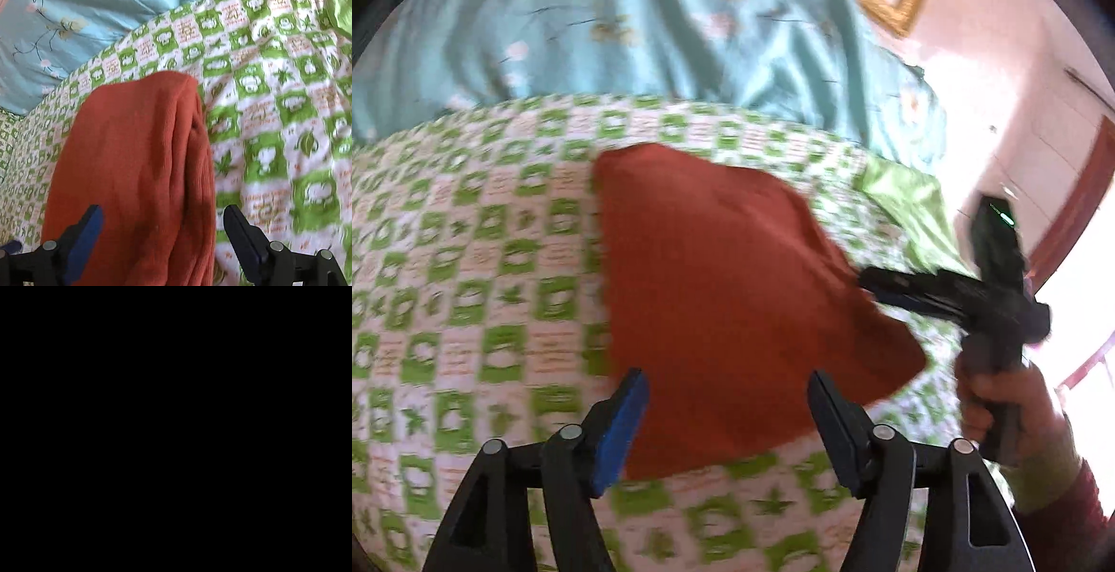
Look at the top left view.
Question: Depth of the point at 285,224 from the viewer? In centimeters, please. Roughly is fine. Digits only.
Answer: 11

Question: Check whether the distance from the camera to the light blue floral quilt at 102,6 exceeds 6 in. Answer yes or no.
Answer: yes

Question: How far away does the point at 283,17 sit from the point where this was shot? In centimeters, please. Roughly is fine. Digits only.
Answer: 20

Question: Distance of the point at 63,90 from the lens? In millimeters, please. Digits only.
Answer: 401

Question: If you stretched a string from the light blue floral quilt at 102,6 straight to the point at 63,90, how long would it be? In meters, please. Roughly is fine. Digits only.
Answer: 0.23

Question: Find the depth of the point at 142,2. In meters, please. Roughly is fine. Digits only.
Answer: 0.26

